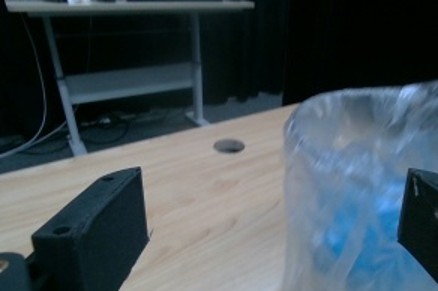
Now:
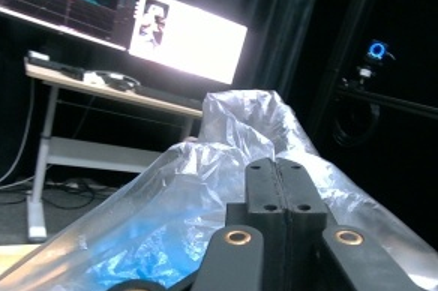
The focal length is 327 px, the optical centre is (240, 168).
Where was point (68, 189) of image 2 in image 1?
[103, 125]
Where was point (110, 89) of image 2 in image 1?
[98, 3]
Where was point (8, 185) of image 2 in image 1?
[47, 134]
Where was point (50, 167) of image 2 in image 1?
[77, 108]
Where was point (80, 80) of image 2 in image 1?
[64, 2]
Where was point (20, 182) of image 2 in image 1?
[56, 129]
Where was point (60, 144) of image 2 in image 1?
[77, 82]
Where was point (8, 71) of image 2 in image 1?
out of view
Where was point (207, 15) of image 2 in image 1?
out of view
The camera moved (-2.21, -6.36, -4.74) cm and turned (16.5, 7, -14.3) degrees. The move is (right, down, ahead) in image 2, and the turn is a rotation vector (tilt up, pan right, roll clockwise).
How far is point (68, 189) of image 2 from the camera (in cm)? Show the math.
Same point in image 1: (103, 125)
Lens distortion: small
Corrected for the turn = (103, 125) rotated by (-16.5, -7, 14.3) degrees = (59, 180)
Shift in x = 59 - 68 = -9 px, too small to triangulate
Depth ≈ 191.7 cm
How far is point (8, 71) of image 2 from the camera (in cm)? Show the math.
Same point in image 1: out of view, so can't triangulate
Depth ≈ 158.5 cm
